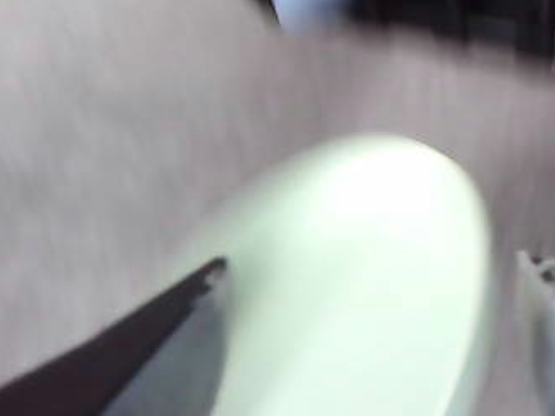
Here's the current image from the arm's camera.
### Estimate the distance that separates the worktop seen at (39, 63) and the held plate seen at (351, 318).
approx 43.7 centimetres

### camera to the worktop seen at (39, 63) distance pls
Estimated at 64.2 centimetres.

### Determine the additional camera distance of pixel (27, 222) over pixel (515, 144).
Just about 15.3 centimetres.

